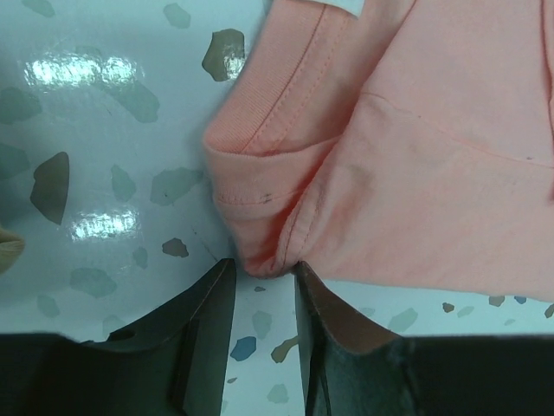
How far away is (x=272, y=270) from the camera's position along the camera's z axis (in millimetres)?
150

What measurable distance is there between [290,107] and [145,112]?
5.5cm

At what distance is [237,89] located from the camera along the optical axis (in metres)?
0.127

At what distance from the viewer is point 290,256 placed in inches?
5.82

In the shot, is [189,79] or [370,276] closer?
[189,79]

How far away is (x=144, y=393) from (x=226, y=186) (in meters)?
0.088

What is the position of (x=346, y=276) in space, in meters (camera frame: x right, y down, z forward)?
(0.032, 0.033, 0.167)

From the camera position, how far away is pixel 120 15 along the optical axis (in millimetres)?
111

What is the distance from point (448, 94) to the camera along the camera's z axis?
0.149 m

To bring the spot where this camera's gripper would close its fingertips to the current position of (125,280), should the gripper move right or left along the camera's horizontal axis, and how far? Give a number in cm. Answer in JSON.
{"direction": "left", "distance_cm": 5.8}

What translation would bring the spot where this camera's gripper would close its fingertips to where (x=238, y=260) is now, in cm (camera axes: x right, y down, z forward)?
(-1.2, -0.2, 0.5)

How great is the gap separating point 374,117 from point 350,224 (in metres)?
0.047

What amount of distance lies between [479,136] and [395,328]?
111mm

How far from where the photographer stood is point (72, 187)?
0.125 metres

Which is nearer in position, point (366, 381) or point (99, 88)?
point (366, 381)

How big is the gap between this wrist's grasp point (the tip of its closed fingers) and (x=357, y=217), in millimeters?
48

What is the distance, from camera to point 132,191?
0.429ft

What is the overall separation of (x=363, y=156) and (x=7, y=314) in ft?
0.522

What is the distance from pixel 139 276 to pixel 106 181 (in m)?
0.042

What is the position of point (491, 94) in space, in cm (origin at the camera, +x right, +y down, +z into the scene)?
(9.6, -5.4, 15.4)

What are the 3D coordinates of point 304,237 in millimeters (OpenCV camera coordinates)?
(9, 11, 147)

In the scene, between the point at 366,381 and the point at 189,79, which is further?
the point at 189,79

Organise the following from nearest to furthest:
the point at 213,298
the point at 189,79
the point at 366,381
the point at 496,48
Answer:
the point at 366,381 < the point at 213,298 < the point at 189,79 < the point at 496,48

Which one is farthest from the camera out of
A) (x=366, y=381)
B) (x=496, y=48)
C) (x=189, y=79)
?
(x=496, y=48)

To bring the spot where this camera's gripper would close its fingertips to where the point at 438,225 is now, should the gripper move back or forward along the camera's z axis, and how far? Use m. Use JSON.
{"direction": "forward", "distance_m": 0.022}

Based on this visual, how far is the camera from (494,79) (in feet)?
0.499

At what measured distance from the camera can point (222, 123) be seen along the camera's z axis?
0.128 meters
